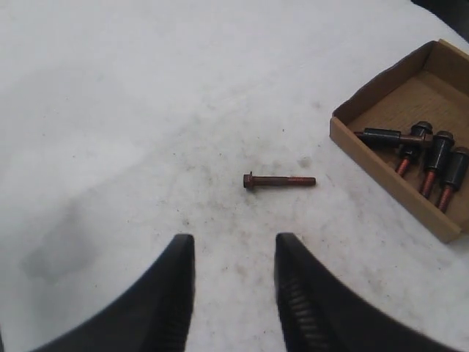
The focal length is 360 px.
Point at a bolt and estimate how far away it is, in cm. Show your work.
Location: (251, 181)
Edges: (243, 181), (306, 177)
Span in the image = sqrt((306 - 243)**2 + (181 - 177)**2) = 63 px
Actual span ~ 6.4 cm
Depth = focal length * actual span / span in the image = 360 * 6.4 / 63 = 36.6 cm
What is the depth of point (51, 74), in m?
0.494
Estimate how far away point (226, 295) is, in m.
0.333
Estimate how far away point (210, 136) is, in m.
0.413
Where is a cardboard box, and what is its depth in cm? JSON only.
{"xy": [426, 87], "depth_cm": 40.0}
